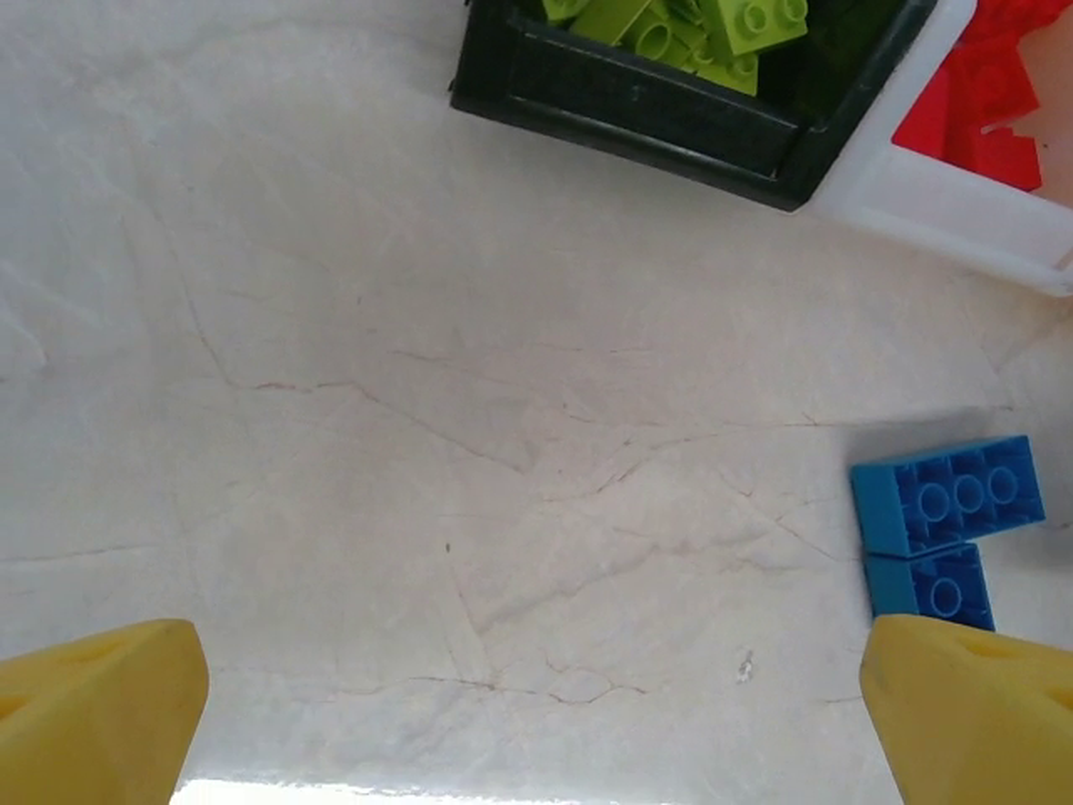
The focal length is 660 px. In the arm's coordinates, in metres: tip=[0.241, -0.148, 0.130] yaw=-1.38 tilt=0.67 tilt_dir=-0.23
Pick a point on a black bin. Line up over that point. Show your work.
Black bin: at (637, 101)
Going straight down, the gripper lands at: (416, 573)
Error right in the picture ≈ 0.056 m
Error up in the picture ≈ 0.138 m
Picture right, in the arm's axes = (cos(yaw), sin(yaw)) = (cos(-1.38), sin(-1.38)) = (0.190, -0.982)
Picture up, in the arm's axes = (-sin(yaw), cos(yaw)) = (0.982, 0.190)
Move = error right * picture right + error up * picture up = 0.056 * (0.190, -0.982) + 0.138 * (0.982, 0.190) = (0.146, -0.029) m
Goal = tip + move = (0.241, -0.148) + (0.146, -0.029) = (0.387, -0.177) m
Distance to move = sqrt(0.146^2 + (-0.029)^2) = 0.149 m
Already lined up (within 0.02 m)? 0.149 >= 0.02, so no
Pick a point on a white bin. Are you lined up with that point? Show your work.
White bin: at (956, 202)
Going straight down, the gripper lands at: (416, 573)
Error right in the picture ≈ 0.171 m
Error up in the picture ≈ 0.120 m
Picture right, in the arm's axes = (cos(yaw), sin(yaw)) = (cos(-1.38), sin(-1.38)) = (0.190, -0.982)
Picture up, in the arm's axes = (-sin(yaw), cos(yaw)) = (0.982, 0.190)
Move = error right * picture right + error up * picture up = 0.171 * (0.190, -0.982) + 0.120 * (0.982, 0.190) = (0.150, -0.145) m
Goal = tip + move = (0.241, -0.148) + (0.150, -0.145) = (0.391, -0.293) m
Distance to move = sqrt(0.150^2 + (-0.145)^2) = 0.209 m
Lined up (within 0.02 m)? 0.209 >= 0.02, so no
